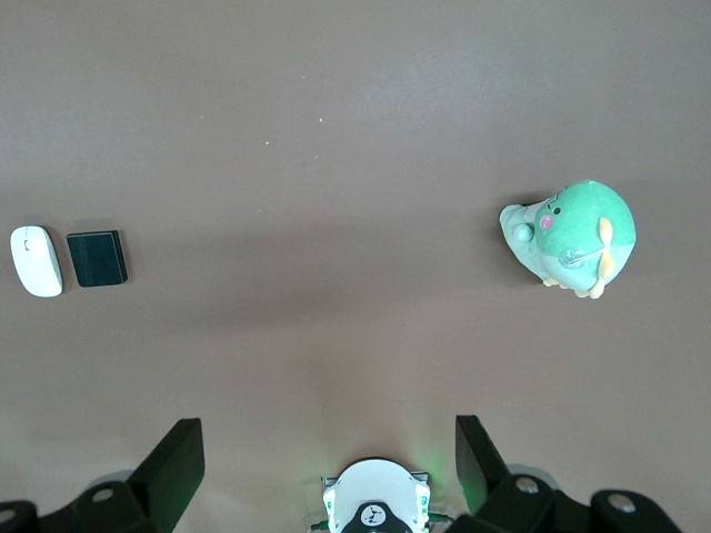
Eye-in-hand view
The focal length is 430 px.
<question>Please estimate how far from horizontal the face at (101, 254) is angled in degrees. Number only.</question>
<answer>3</answer>
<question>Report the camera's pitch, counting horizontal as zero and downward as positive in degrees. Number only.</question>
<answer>74</answer>
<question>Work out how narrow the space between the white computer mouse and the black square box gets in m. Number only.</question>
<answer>0.031</answer>
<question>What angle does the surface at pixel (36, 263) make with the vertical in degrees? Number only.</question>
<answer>86</answer>
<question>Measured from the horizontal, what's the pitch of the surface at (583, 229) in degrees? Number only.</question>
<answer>29</answer>
